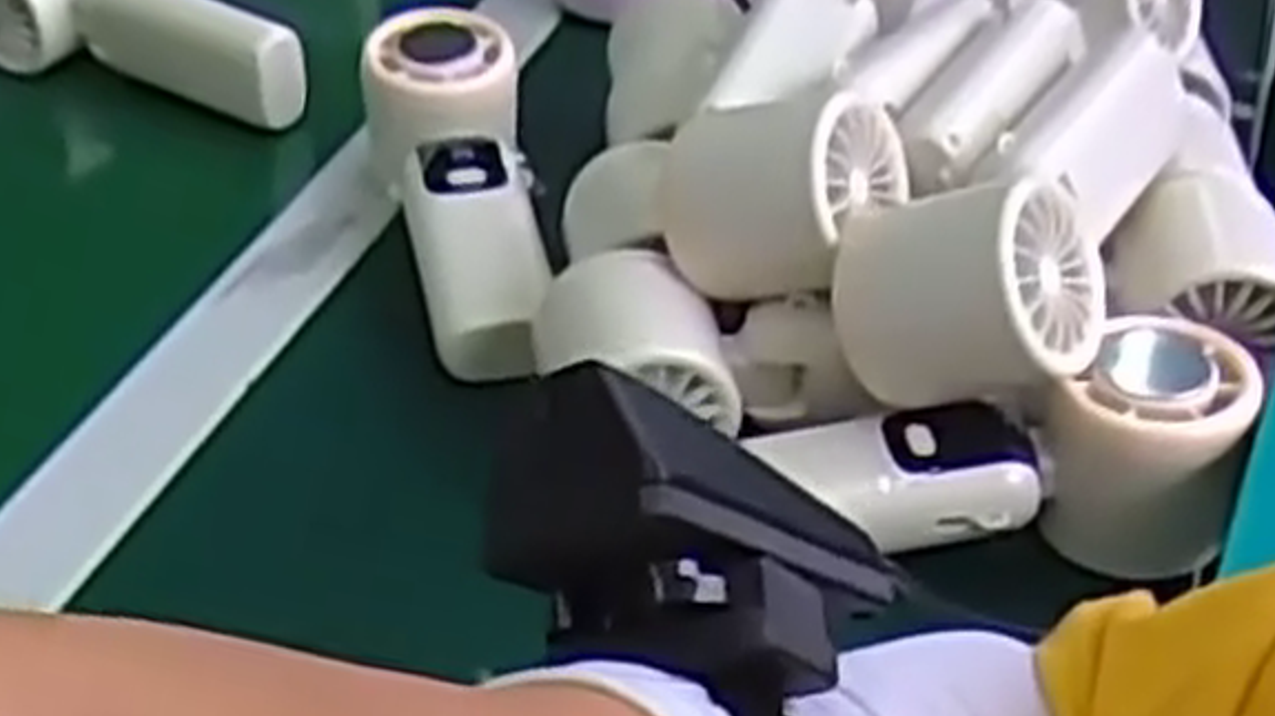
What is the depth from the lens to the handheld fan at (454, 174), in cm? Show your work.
Opposite edges: (428, 7), (487, 383)
Physical span parallel to the image plane ≈ 13.4 cm
Span in the image = sqrt((487 - 428)^2 + (383 - 7)^2) = 381 px
Focal length ≈ 1740 px
Distance = focal length * physical span / span in the image = 1740 * 13.4 / 381 = 61.2 cm
